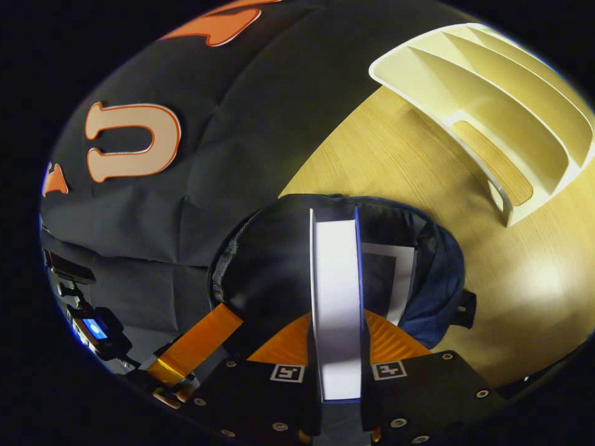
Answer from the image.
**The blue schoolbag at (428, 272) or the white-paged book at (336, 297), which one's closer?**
The nearer one is the white-paged book.

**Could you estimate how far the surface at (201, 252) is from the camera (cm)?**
It's 67.9 centimetres away.

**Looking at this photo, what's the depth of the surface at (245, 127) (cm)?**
Around 41.9 centimetres.

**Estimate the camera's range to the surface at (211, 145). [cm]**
I'd estimate 42.8 centimetres.

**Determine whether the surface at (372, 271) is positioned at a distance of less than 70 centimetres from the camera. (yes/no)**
Yes.

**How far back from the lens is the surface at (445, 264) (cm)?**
Estimated at 21.0 centimetres.

